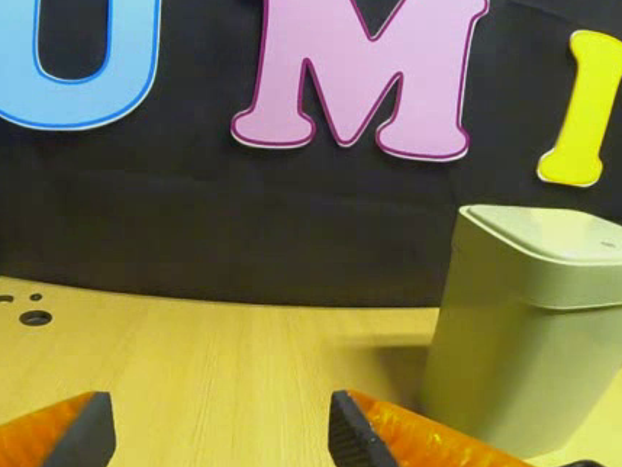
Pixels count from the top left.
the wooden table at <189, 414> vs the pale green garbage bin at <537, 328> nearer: the pale green garbage bin
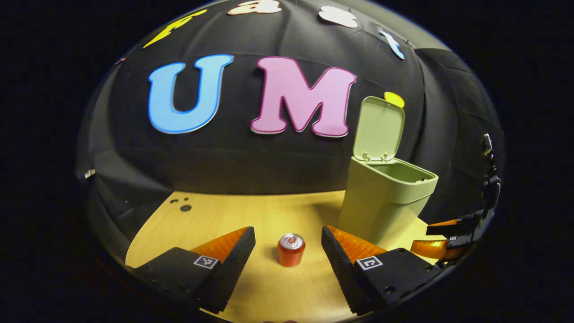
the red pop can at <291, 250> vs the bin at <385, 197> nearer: the bin
